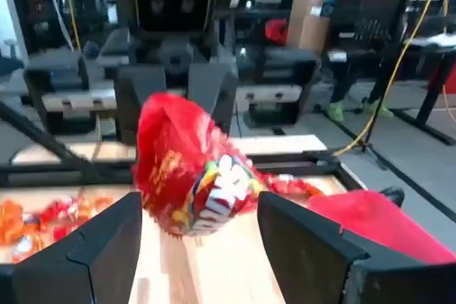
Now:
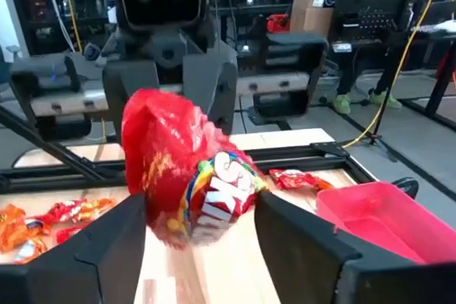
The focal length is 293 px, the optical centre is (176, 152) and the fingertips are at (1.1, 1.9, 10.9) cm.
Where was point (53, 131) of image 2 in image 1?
[59, 127]
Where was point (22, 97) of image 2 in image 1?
[34, 94]
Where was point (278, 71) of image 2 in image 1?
[274, 82]
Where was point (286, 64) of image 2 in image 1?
[281, 77]
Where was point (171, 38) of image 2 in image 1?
[179, 46]
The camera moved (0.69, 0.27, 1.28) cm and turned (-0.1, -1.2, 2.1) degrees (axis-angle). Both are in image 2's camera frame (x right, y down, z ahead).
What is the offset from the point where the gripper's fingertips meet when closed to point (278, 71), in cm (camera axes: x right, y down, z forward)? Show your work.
Match in image 1: (274, 82)
Lens distortion: small
With the camera's turn undone = (274, 82) rotated by (0.1, 1.2, -2.1) degrees = (278, 77)
Parallax in y = 77 - 71 = 6 px, too small to triangulate
Depth by eye: about 18.5 cm
Right of the camera = (x - centre x) * depth / focal length = (278 - 176) * 18.5 / 293 = 6.4 cm
Down from the camera = (y - centre y) * depth / focal length = (71 - 152) * 18.5 / 293 = -5.1 cm
From the fingertips = (right, down, depth) - fingertips = (6.4, -5.1, 18.5) - (1.1, 1.9, 10.9) = (5.3, -7.0, 7.6) cm
Between the fingers? no
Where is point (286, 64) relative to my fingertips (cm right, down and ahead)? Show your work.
Match in image 1: (281, 77)
Lens distortion: small
With the camera's turn undone = (281, 77) rotated by (0.1, 1.2, -2.1) degrees = (285, 72)
Parallax in y = 72 - 64 = 8 px, too small to triangulate
Depth by eye: about 18.4 cm
Right of the camera = (x - centre x) * depth / focal length = (286 - 176) * 18.4 / 293 = 6.9 cm
Down from the camera = (y - centre y) * depth / focal length = (64 - 152) * 18.4 / 293 = -5.5 cm
From the fingertips = (right, down, depth) - fingertips = (6.9, -5.5, 18.4) - (1.1, 1.9, 10.9) = (5.8, -7.4, 7.5) cm
Between the fingers? no
